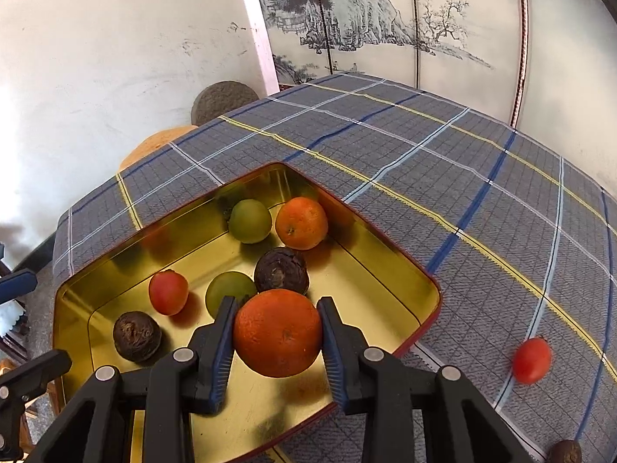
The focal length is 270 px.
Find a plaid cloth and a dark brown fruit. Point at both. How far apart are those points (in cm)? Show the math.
Plaid cloth: pixel (486, 222), depth ≈ 19.6 cm
Dark brown fruit: pixel (281, 267), depth ≈ 17.5 cm
Difference in the image plane ≈ 19.8 cm
Depth difference = 19.6 − 17.5 = 2.1 cm
Total distance = √(difference in the image plane² + depth difference²) = √(19.8² + 2.1²) = 19.9 cm
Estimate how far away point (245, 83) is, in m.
1.551
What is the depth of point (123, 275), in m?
0.208
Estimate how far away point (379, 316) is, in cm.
16.5
